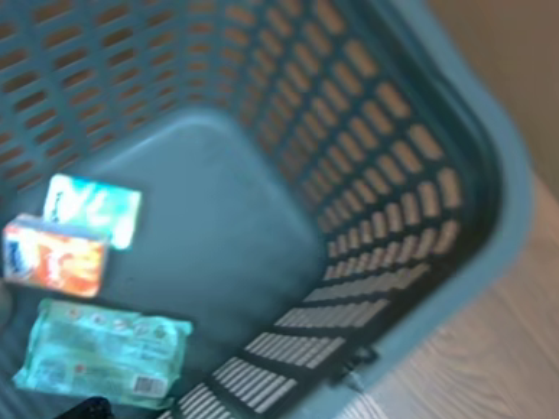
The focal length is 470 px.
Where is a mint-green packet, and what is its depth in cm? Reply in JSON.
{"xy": [104, 353], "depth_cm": 39.7}
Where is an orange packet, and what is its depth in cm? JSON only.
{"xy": [52, 252], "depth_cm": 38.7}
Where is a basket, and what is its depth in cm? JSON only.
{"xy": [304, 129], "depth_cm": 40.5}
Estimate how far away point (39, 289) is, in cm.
41.2
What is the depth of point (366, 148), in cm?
35.8
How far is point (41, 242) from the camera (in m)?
0.38
